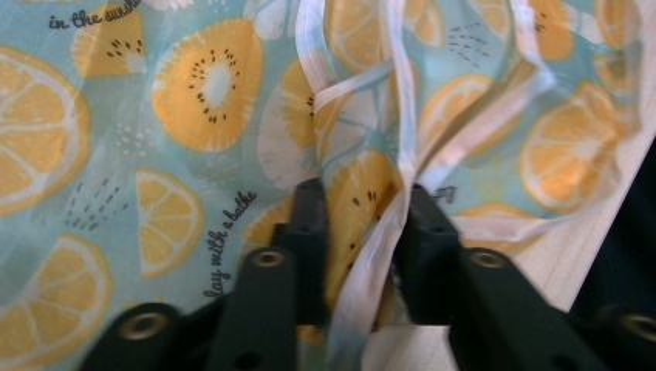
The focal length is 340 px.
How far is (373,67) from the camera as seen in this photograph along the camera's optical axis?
106 millimetres

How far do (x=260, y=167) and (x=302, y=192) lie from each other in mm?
20

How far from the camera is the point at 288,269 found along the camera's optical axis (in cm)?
6.9

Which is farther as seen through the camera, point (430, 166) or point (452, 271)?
point (430, 166)

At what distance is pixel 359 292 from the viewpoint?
3.30 inches

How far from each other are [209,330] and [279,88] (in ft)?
0.26

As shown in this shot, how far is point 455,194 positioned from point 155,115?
0.10 m

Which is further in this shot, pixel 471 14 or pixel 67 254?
pixel 471 14

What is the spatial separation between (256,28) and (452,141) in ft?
0.26

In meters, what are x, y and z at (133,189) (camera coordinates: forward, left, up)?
(0.103, 0.060, -0.001)

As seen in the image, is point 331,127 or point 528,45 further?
point 528,45

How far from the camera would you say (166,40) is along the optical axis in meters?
0.12

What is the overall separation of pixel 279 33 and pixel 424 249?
0.09 metres

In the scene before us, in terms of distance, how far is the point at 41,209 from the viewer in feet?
0.32

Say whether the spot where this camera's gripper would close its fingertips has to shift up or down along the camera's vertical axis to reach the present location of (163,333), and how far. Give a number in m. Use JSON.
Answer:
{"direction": "down", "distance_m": 0.018}

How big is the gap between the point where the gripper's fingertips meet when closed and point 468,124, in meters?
0.05

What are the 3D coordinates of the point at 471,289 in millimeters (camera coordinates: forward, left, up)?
(64, -27, -20)

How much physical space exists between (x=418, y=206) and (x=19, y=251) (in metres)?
0.11

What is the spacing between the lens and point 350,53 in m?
0.11

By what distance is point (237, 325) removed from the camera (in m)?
0.06

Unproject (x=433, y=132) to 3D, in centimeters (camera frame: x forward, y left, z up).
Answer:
(11.1, -3.5, 1.8)

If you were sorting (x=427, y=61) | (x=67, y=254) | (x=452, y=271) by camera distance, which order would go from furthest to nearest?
(x=427, y=61) > (x=67, y=254) > (x=452, y=271)

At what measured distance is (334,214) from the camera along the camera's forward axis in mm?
92

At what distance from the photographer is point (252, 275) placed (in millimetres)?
67

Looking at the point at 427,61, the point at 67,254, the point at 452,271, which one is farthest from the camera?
the point at 427,61

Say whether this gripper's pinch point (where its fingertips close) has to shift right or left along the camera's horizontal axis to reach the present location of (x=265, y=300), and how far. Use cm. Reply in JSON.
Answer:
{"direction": "left", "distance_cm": 2.1}

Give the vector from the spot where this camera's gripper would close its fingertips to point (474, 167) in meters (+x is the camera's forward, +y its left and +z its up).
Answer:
(0.001, -0.040, 0.014)
